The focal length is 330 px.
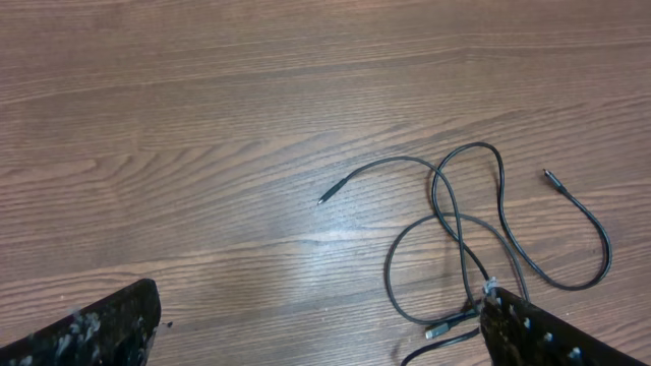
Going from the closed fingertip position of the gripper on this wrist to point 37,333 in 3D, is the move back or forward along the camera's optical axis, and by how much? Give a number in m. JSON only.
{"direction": "back", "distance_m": 0.034}

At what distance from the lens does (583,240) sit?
413mm

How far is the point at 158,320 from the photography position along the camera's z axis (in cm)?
9.3

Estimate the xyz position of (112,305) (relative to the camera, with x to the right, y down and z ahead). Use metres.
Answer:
(-0.048, 0.027, 0.073)

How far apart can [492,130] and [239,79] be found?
13.28 inches

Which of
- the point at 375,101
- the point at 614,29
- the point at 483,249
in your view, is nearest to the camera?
the point at 483,249

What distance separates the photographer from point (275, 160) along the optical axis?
0.40 m

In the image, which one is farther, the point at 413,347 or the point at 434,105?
the point at 434,105

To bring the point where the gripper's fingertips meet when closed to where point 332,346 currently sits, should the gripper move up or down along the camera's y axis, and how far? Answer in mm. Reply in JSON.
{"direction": "down", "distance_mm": 142}

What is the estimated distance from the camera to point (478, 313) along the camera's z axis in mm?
378

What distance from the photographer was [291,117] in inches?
16.27

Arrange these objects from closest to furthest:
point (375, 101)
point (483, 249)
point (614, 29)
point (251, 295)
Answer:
point (251, 295)
point (483, 249)
point (375, 101)
point (614, 29)

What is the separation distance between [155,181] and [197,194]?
0.05 meters

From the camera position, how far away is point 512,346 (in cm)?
8.4

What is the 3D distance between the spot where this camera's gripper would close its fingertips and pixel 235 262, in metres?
0.29

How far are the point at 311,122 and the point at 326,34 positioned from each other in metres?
0.13

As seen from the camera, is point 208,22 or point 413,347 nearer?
point 413,347

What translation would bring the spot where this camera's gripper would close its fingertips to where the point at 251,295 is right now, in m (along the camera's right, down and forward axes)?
(-0.081, 0.088, 0.264)

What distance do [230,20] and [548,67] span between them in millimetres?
452

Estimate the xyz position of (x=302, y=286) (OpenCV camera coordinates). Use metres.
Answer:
(-0.027, 0.114, 0.367)

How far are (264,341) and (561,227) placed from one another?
38.6 centimetres

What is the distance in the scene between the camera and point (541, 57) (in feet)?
1.55

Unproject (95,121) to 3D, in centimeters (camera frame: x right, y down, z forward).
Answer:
(-27.4, -7.4, 38.8)

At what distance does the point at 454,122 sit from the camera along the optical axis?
0.43 metres

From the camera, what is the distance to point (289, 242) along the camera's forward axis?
376 millimetres

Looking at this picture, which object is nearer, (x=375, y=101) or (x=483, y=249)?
(x=483, y=249)

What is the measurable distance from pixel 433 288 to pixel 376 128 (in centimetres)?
20.4
